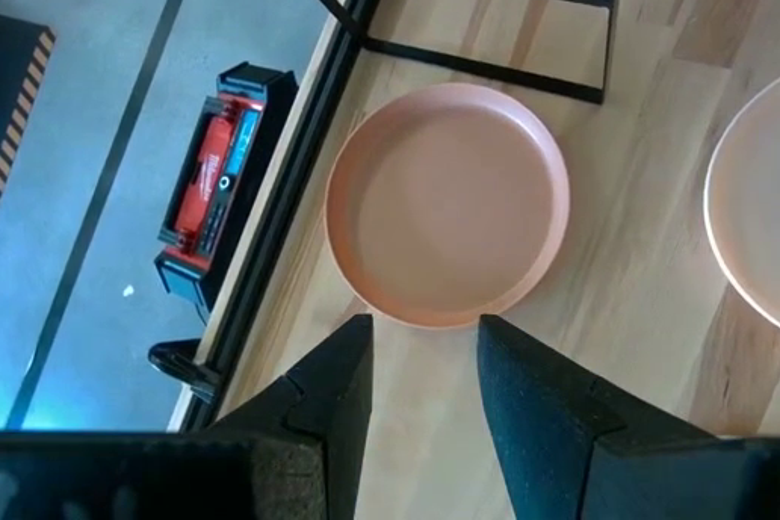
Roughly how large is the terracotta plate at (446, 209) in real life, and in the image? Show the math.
Physical size ≈ 18.6 cm
Edges: (338, 260), (558, 150)
Size in pixels = √((558 − 338)² + (260 − 150)²) = 246 px
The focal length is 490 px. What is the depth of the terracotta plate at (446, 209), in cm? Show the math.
Depth = focal length × physical size ÷ size in pixels = 490 × 18.6 ÷ 246 = 37.0 cm
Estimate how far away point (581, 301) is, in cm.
34.1
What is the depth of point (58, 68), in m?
1.90
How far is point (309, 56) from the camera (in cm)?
148.0
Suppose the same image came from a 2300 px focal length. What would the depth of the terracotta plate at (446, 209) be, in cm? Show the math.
Depth = focal length × physical size ÷ size in pixels = 2300 × 18.6 ÷ 246 = 173.9 cm
